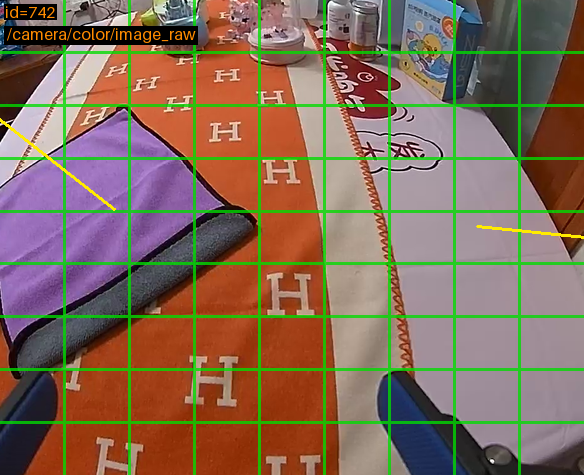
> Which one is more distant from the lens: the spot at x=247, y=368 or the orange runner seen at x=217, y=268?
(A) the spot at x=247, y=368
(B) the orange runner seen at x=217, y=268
(B)
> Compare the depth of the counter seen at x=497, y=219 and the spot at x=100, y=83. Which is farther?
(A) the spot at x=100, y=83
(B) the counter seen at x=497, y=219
(A)
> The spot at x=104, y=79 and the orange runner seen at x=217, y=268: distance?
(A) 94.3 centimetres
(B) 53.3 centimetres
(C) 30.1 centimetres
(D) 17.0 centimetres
(B)
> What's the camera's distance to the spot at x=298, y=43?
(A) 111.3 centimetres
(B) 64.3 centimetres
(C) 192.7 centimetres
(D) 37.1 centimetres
(B)
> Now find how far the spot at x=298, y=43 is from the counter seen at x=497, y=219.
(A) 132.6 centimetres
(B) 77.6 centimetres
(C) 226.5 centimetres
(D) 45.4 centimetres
(D)
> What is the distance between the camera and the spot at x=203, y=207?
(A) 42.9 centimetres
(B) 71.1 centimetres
(A)
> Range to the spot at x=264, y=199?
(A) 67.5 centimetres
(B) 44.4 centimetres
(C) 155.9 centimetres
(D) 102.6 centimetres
(B)
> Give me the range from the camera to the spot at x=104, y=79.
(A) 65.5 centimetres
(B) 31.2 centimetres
(A)
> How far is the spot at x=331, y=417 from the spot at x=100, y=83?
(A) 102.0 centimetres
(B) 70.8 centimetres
(B)
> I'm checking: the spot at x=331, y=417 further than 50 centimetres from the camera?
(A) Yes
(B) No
(B)
